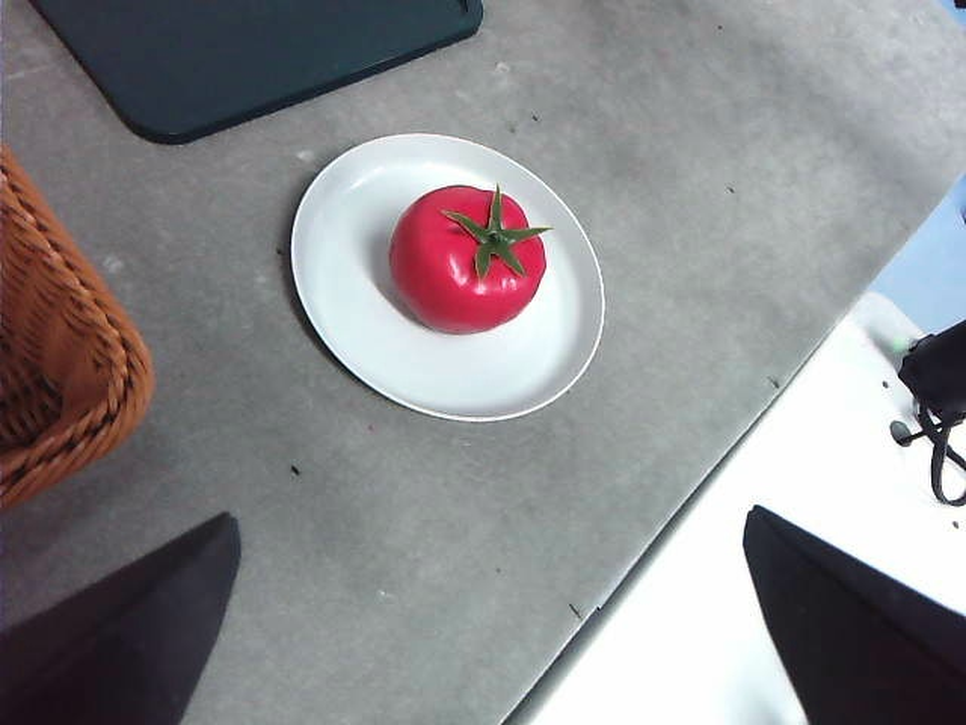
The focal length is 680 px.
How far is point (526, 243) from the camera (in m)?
0.364
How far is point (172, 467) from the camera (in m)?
0.315
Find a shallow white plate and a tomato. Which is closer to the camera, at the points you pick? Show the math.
Shallow white plate: at (501, 373), depth ≈ 39.5 cm
Tomato: at (468, 263), depth ≈ 34.8 cm
Compare the depths: 34.8 < 39.5
Closer to the camera: tomato
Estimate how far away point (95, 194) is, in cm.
35.2
